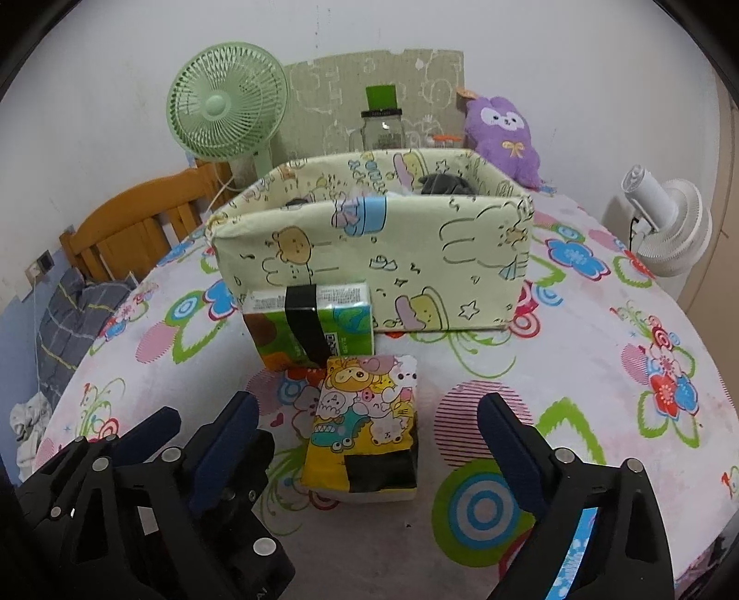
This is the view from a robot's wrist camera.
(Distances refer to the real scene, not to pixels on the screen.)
point (354, 178) to point (472, 432) straight line: 24.4 cm
point (422, 182) to point (392, 334) straight line: 14.4 cm
point (431, 384) to point (255, 227) straight line: 13.6 cm
nearer the camera, point (422, 182) or point (472, 432): point (472, 432)
